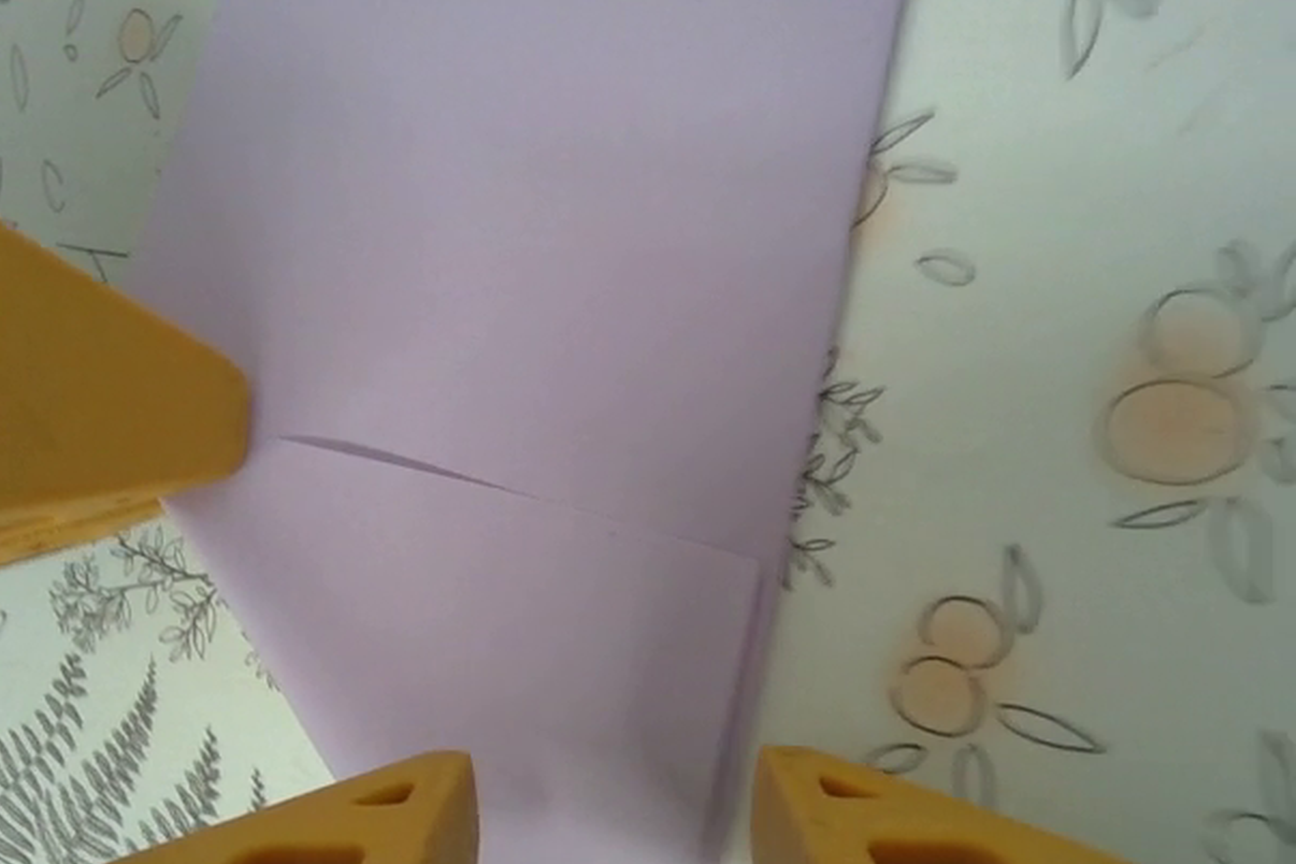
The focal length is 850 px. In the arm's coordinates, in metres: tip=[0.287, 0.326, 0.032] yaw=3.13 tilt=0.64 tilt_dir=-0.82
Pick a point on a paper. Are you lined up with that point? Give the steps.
Paper: pixel (506, 228)
Spot straight below the gripper: (678, 749)
Error right in the picture ≈ -0.025 m
Error up in the picture ≈ 0.071 m
Picture right, in the arm's axes = (cos(yaw), sin(yaw)) = (cos(3.13), sin(3.13)) = (-1.000, 0.012)
Picture up, in the arm's axes = (-sin(yaw), cos(yaw)) = (-0.012, -1.000)
Move = error right × picture right + error up × picture up = -0.025 × (-1.000, 0.012) + 0.071 × (-0.012, -1.000) = (0.024, -0.071) m
New position = tip + move = (0.287, 0.326) + (0.024, -0.071) = (0.311, 0.255) m
Length of the move = √(0.024² + (-0.071)²) = 0.075 m
Lined up (within 0.02 m)? 0.075 ≥ 0.02, so no
